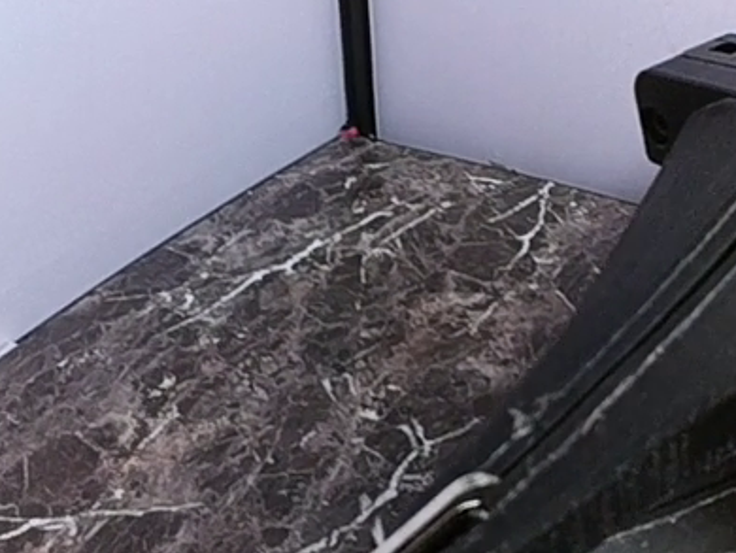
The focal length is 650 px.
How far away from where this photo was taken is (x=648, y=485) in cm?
6.1

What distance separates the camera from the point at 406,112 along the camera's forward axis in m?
0.890

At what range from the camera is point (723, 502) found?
7.7 cm

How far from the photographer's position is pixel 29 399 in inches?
18.88

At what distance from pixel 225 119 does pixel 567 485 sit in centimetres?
71.6

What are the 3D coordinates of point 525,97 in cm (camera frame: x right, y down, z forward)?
(19.2, -22.2, 76.3)

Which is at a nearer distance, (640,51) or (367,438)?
(367,438)

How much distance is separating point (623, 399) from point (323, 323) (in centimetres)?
47.3

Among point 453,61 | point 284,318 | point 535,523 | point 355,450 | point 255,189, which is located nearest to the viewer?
point 535,523

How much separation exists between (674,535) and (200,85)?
691 mm

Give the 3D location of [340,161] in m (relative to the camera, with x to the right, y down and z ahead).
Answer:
(-0.034, -0.142, 0.791)

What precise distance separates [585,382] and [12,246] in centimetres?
59.8

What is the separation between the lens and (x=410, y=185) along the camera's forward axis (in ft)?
2.375

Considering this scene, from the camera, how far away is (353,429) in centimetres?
43.5

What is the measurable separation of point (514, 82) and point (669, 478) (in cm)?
76.2

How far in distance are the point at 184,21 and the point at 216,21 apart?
0.150ft

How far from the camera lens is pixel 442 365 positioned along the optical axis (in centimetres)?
48.0

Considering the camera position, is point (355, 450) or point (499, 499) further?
point (355, 450)

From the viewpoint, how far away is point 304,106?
0.827 meters

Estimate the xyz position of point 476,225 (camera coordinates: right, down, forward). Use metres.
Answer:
(0.108, -0.051, 0.641)

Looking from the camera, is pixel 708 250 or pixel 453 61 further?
pixel 453 61

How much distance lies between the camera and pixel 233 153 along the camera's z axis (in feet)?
2.464

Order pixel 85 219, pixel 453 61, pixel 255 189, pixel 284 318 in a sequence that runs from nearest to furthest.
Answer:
pixel 284 318 → pixel 85 219 → pixel 255 189 → pixel 453 61
